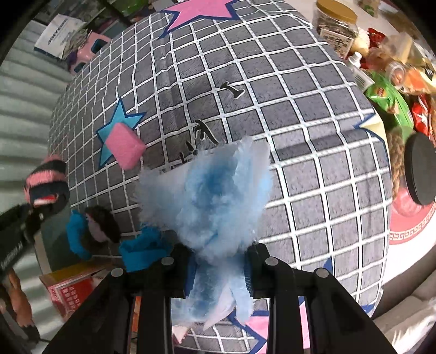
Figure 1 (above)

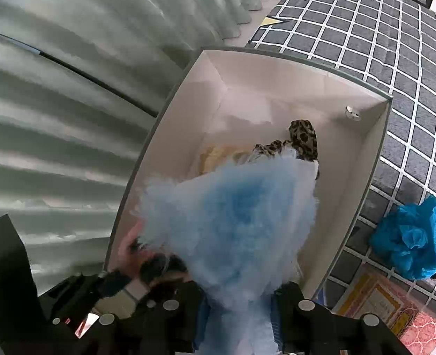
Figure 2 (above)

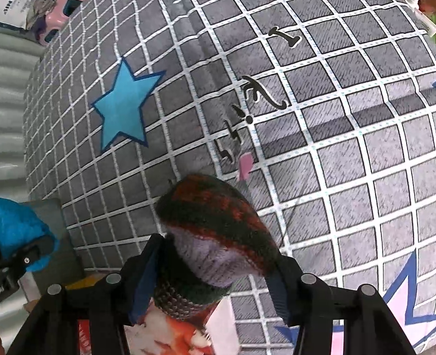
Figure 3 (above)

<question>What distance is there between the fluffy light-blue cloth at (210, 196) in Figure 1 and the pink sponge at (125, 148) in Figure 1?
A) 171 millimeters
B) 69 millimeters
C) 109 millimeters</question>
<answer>A)</answer>
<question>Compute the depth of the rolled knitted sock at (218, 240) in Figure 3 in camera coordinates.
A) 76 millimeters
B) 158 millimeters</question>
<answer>A)</answer>
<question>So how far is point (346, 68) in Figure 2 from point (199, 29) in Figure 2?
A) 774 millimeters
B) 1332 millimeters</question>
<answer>A)</answer>
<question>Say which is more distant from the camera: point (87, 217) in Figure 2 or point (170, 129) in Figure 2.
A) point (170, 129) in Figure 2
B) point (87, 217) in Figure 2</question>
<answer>B)</answer>
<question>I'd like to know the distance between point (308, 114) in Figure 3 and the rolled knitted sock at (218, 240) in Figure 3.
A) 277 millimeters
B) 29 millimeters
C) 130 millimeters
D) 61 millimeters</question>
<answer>C)</answer>
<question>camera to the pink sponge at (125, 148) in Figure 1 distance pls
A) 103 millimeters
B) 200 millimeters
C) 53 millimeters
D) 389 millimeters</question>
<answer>B)</answer>
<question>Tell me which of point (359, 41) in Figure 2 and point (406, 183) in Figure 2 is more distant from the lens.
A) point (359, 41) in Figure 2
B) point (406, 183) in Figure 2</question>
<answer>A)</answer>
